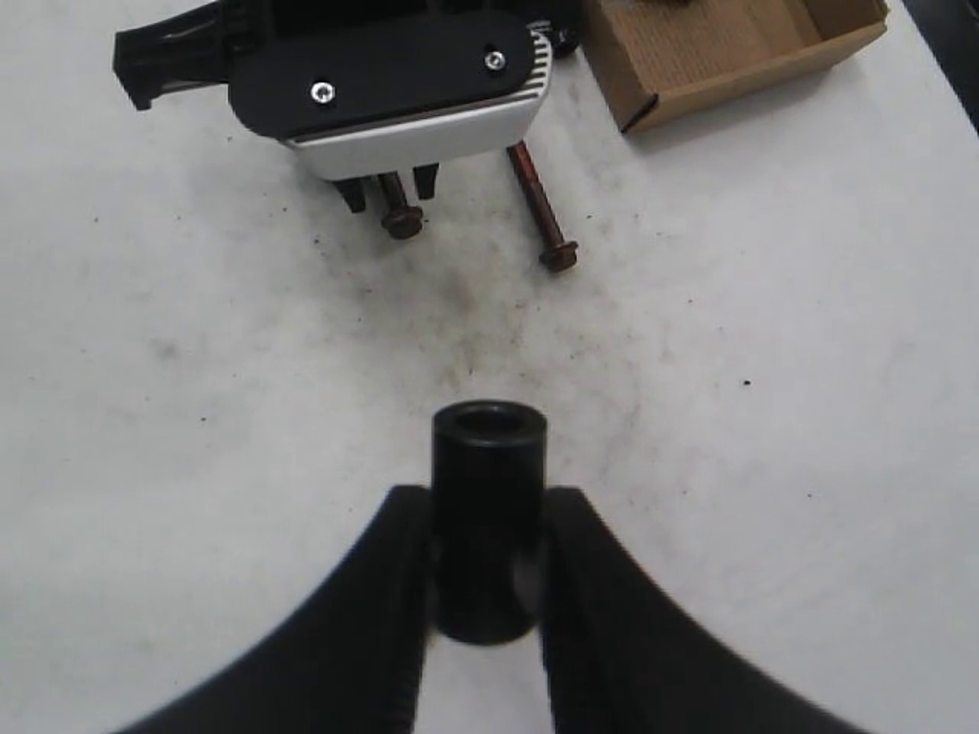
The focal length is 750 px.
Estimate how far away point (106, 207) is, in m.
0.336
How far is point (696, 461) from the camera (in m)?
0.372
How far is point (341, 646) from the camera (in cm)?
7.3
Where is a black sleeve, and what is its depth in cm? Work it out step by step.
Location: (487, 513)
Edges: (487, 399), (487, 646)
Apparent size = 646 − 399 = 247 px
Real size ≈ 3.6 cm
Distance = focal length × real size / apparent size = 750 × 3.6 / 247 = 10.9 cm
